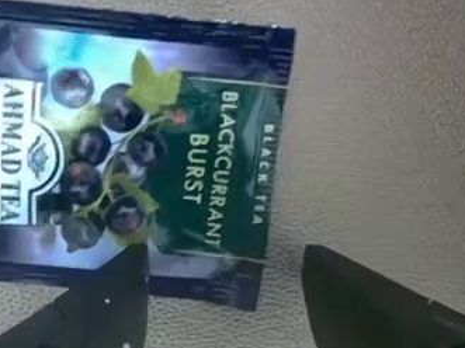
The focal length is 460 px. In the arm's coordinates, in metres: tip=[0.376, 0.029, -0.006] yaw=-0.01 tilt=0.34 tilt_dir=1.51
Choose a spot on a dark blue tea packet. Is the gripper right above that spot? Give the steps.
Dark blue tea packet: at (115, 105)
Spot straight below the gripper: (233, 263)
Error right in the image ≈ -0.026 m
Error up in the image ≈ 0.037 m
Image right, in the arm's axes = (cos(yaw), sin(yaw)) = (cos(-0.01), sin(-0.01)) = (1.000, -0.010)
Image up, in the arm's axes = (-sin(yaw), cos(yaw)) = (0.010, 1.000)
Move = error right * image right + error up * image up = -0.026 * (1.000, -0.010) + 0.037 * (0.010, 1.000) = (-0.026, 0.037) m
Goal = tip + move = (0.376, 0.029) + (-0.026, 0.037) = (0.350, 0.066) m
Distance to move = sqrt((-0.026)^2 + 0.037^2) = 0.045 m
Lined up (within 0.02 m)? 0.045 >= 0.02, so no
